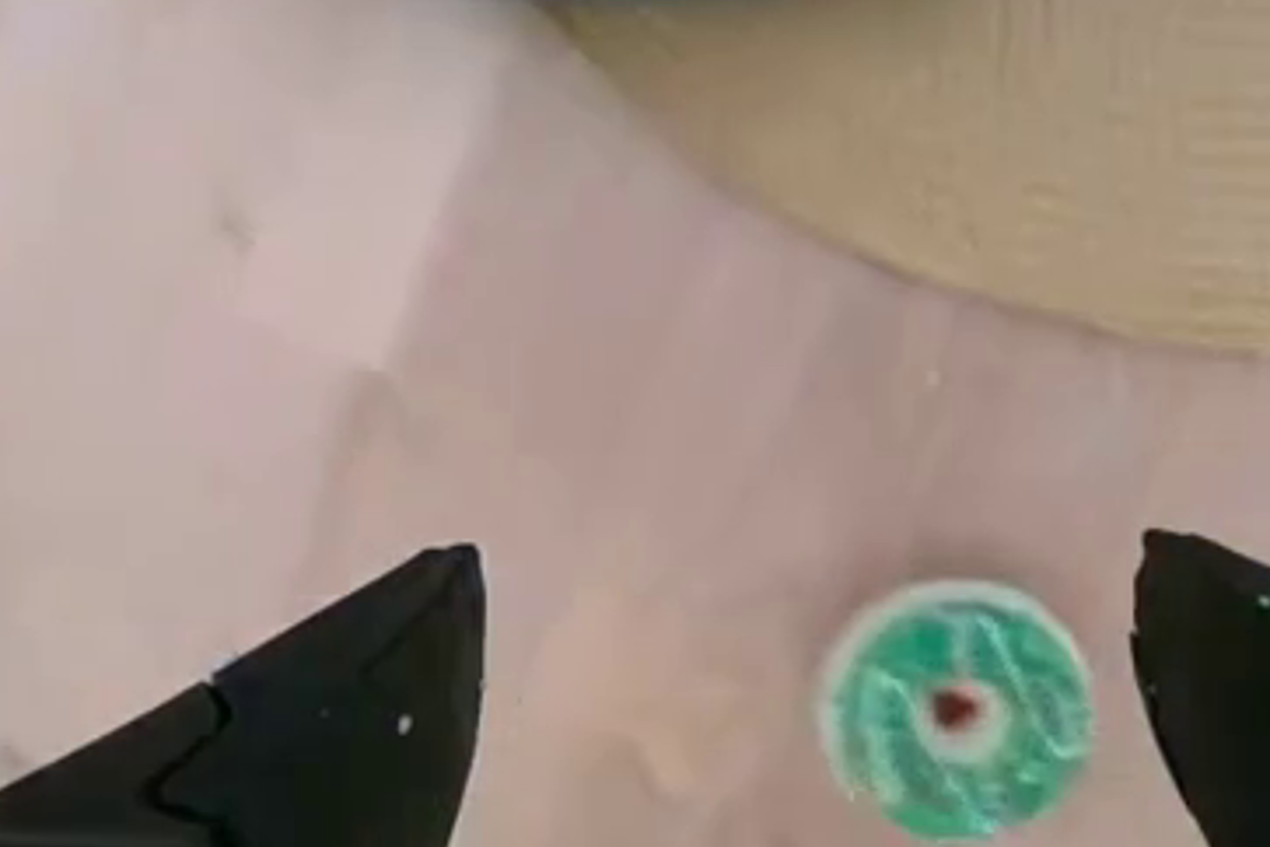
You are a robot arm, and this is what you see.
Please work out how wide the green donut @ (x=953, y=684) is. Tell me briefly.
The width across the green donut @ (x=953, y=684) works out to 5 centimetres.

